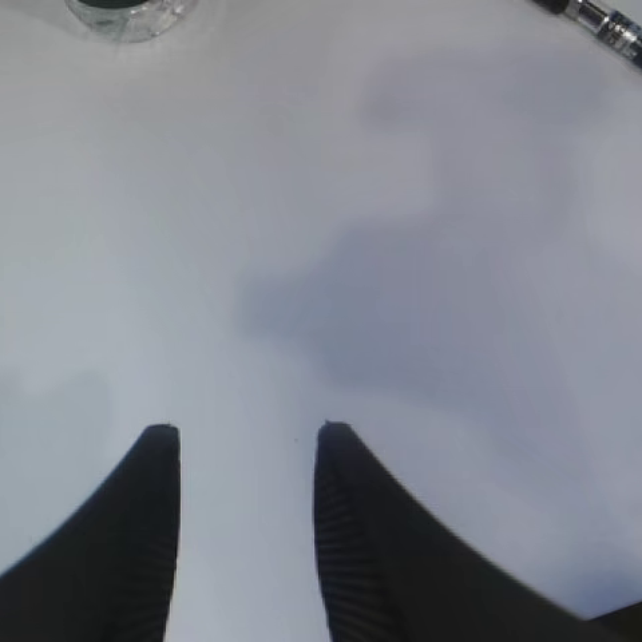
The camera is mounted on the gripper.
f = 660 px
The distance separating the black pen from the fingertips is 0.265 metres.
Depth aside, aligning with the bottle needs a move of 0.051 metres to the left and 0.082 metres up.
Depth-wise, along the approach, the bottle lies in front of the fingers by 0.202 metres.
